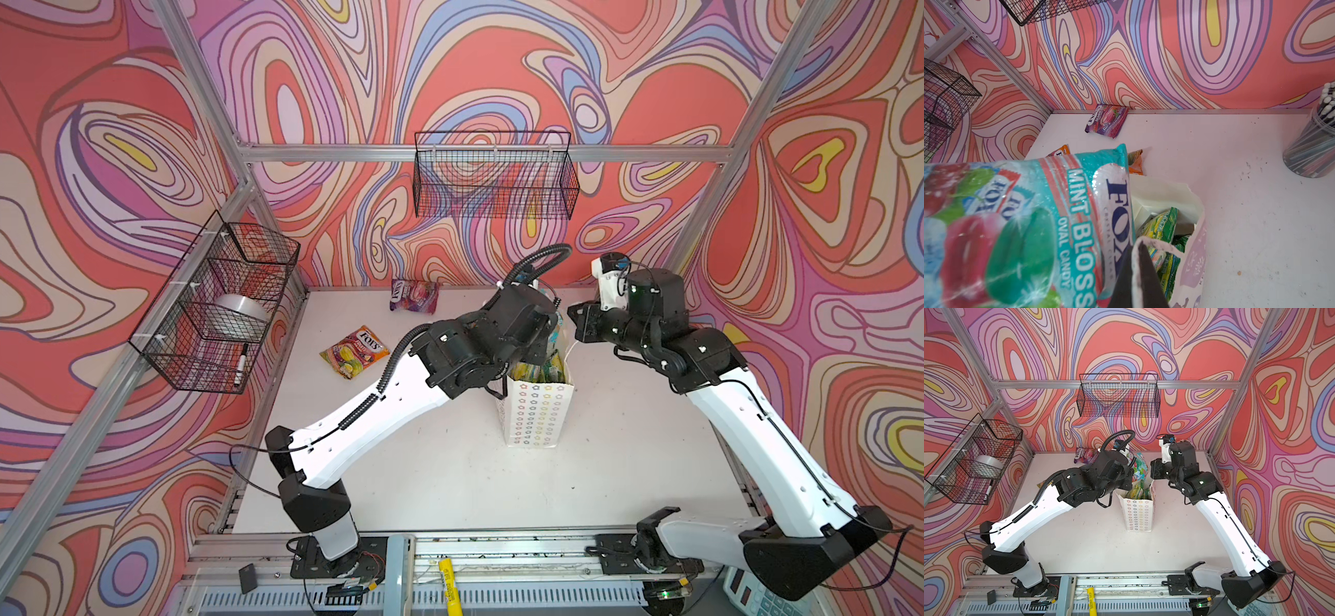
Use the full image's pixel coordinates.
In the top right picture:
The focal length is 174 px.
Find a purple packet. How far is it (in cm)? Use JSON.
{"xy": [1107, 121], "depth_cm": 63.6}
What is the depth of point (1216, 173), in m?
0.446
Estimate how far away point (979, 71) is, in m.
0.630
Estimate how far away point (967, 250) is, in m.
0.085
